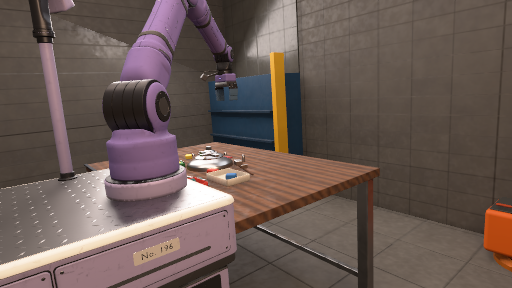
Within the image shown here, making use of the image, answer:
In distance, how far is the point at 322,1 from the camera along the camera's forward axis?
3.142m

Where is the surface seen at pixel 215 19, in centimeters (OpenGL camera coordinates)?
(-57.4, 176.5, -441.5)

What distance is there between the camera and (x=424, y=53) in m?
2.477

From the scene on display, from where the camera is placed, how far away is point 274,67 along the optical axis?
3.153m

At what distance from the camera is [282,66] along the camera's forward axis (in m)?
3.221

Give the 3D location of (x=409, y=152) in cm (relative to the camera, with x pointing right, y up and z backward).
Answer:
(132.7, -7.3, -269.2)

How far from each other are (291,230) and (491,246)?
136.1 cm

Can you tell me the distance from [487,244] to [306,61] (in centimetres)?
230.2

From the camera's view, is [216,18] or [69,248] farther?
[216,18]

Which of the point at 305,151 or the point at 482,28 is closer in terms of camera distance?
the point at 482,28

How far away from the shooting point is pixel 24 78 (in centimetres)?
311.8

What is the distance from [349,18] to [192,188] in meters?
2.745

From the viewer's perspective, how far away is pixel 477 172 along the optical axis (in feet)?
7.611

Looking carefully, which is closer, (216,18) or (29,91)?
(29,91)

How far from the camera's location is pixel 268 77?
334.7cm

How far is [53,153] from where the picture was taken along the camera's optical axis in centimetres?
332.9

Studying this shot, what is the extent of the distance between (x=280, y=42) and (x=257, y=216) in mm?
2999

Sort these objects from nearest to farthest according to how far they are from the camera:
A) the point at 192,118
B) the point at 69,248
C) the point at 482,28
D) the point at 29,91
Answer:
the point at 69,248 < the point at 482,28 < the point at 29,91 < the point at 192,118

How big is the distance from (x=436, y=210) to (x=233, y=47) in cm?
318.0

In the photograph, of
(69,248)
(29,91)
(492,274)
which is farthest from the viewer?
(29,91)

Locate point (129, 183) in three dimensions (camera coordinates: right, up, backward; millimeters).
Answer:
(-274, -86, -675)

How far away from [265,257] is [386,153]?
1.483m

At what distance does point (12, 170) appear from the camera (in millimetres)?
3122
